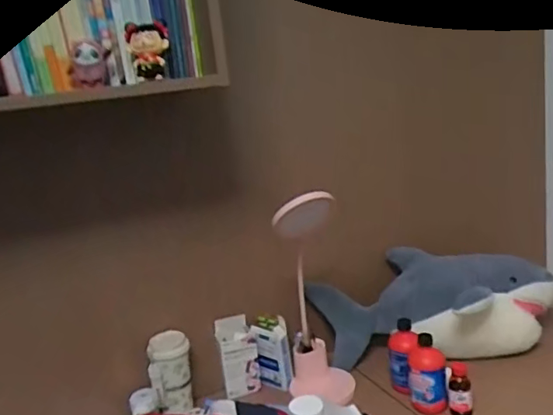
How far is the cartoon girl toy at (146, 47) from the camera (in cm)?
87.8
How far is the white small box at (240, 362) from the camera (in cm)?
121.1
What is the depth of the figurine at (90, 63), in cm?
87.3
